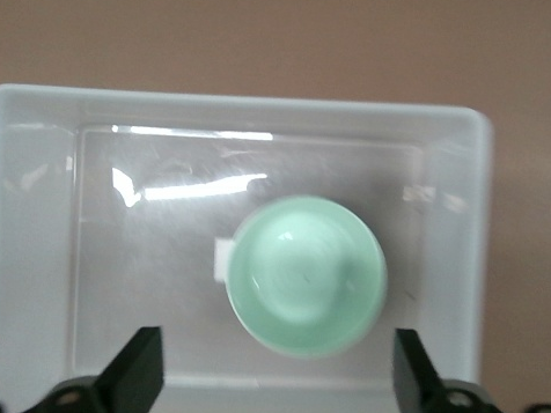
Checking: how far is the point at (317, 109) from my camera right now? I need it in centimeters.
28.6 cm.
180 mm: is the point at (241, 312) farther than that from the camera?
Yes.
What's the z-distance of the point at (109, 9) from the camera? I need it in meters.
0.387 m.
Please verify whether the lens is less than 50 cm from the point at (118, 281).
Yes.
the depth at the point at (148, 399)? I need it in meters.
0.146 m.
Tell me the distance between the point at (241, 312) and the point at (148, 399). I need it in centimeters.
21.4 cm.
